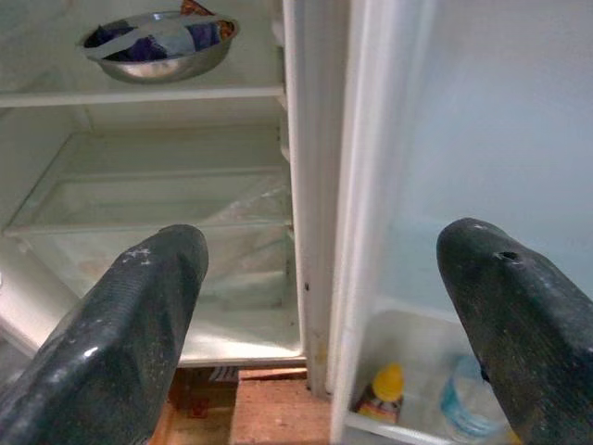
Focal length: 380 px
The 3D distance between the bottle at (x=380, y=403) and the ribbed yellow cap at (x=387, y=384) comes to 2.5 cm.
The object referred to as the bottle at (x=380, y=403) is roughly 5.9 cm long.
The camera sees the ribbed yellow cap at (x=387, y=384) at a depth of 40.6 cm.
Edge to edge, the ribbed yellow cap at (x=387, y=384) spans 3.3 cm.
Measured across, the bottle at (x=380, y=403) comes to 3.9 cm.
